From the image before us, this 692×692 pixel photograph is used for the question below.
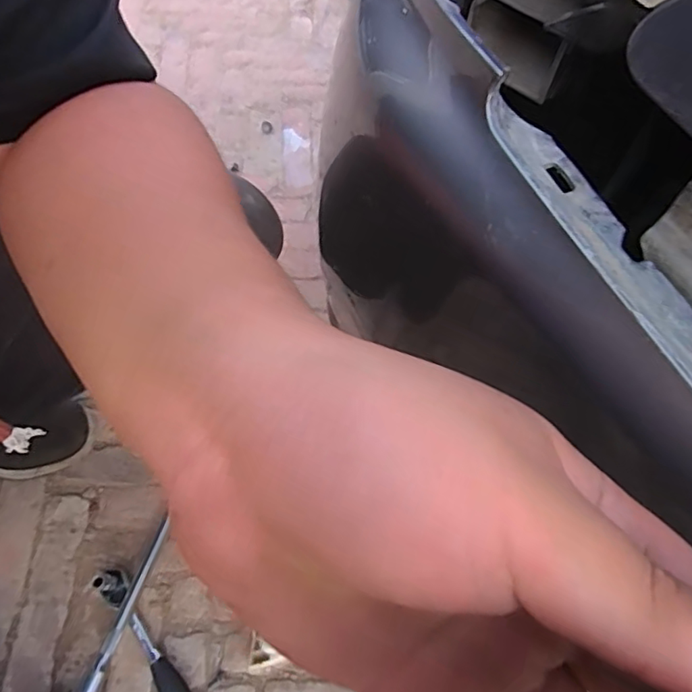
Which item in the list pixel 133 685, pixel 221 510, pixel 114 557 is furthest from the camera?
pixel 114 557

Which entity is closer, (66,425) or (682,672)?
(682,672)

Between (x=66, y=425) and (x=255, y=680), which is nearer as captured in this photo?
(x=255, y=680)

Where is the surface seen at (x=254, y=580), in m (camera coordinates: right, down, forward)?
(-0.019, 0.050, 0.115)

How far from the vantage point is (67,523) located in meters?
0.663

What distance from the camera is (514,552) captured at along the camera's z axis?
0.090 meters

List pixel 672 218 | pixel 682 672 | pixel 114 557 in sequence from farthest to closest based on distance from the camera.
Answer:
1. pixel 114 557
2. pixel 672 218
3. pixel 682 672

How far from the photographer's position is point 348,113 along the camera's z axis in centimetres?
30.7

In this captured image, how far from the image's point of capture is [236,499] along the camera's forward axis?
0.110 meters

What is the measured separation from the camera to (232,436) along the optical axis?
0.113 metres

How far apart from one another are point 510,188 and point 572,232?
0.030 m

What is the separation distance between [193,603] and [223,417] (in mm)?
605

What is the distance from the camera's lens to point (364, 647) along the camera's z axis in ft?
0.399

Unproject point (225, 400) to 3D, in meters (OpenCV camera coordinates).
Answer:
(-0.025, 0.011, 0.115)

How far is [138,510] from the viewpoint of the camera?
676 mm

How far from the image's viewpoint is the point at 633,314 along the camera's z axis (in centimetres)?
15.1

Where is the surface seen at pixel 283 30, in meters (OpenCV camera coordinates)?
(-0.140, -0.713, 1.216)

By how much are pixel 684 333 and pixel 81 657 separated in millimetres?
688

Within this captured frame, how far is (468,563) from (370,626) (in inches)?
1.64

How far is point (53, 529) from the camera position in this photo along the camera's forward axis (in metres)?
0.659

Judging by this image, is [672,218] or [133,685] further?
[133,685]

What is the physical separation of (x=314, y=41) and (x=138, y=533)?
103.6 centimetres
